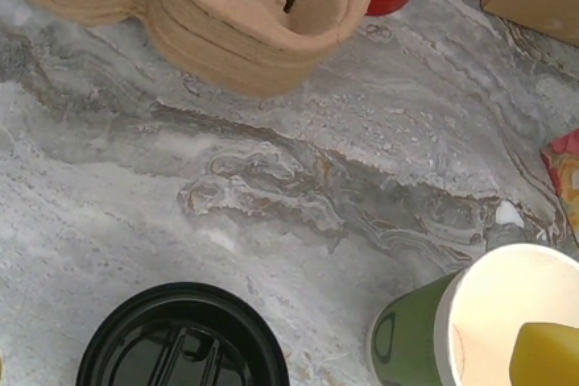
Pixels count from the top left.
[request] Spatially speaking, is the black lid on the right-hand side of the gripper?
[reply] no
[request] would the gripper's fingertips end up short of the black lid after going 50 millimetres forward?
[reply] yes
